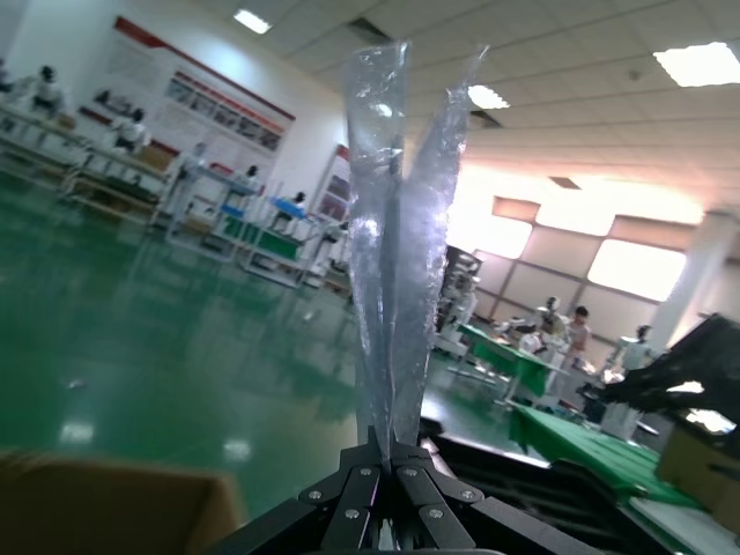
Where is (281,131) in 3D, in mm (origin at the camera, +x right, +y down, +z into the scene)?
(-1400, -2367, 7437)

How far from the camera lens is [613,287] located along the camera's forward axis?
7.211 metres

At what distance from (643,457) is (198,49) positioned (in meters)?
7.434

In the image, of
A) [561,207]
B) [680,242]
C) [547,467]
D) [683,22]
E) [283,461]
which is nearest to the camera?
[547,467]

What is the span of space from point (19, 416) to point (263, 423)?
1.072m

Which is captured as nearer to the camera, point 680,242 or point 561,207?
point 680,242

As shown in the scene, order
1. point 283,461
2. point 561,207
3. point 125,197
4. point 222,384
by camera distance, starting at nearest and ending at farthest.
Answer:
point 283,461 → point 222,384 → point 125,197 → point 561,207

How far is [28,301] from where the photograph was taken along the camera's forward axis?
8.231 ft

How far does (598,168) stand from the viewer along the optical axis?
6.604m

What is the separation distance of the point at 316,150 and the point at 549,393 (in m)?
5.187

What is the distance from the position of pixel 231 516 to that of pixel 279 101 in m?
7.837

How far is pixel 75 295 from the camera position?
2.890 meters

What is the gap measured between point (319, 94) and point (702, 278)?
6385mm

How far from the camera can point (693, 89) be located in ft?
13.895

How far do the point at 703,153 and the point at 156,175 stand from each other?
21.748 feet

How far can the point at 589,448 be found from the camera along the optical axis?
167.0 cm

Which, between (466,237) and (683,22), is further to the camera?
(466,237)

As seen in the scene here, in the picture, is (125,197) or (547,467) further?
(125,197)

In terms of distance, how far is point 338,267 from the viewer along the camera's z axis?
515.6cm

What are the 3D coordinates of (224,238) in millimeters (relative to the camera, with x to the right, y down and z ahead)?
(-2060, -533, 6586)

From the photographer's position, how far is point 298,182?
7559mm

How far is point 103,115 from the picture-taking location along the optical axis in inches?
252.44

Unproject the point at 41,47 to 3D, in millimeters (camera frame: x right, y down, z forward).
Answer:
(-4332, -3025, 5971)
